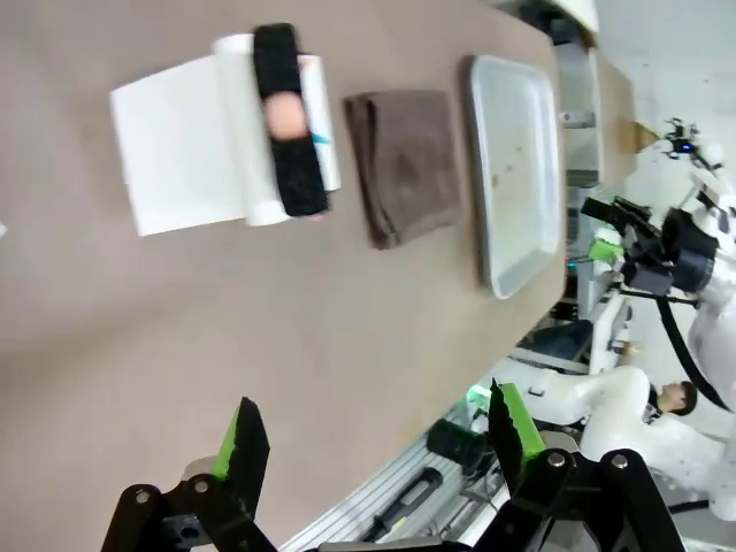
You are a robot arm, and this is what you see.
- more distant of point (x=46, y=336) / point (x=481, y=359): Point (x=481, y=359).
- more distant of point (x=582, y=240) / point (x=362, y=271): Point (x=582, y=240).
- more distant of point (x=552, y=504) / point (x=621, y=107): Point (x=621, y=107).
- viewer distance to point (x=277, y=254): 13.3 inches.
